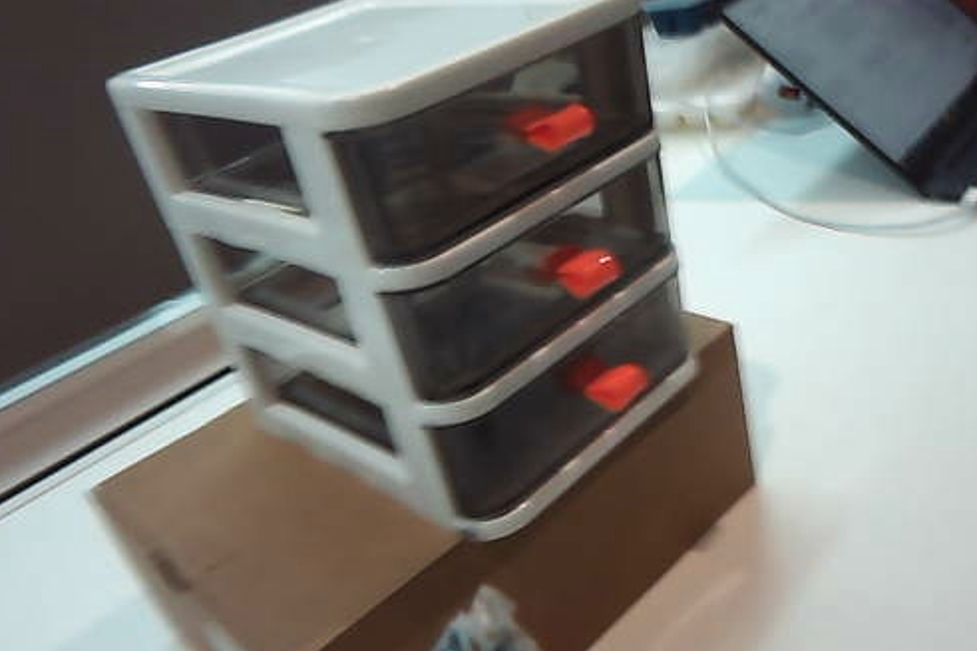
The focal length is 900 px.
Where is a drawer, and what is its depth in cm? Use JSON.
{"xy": [432, 253], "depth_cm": 27.5}
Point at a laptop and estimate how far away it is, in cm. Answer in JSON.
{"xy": [968, 64], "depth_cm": 78.7}
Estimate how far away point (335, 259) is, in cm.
28.0
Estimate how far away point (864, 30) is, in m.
0.75
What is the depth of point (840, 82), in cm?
69.3
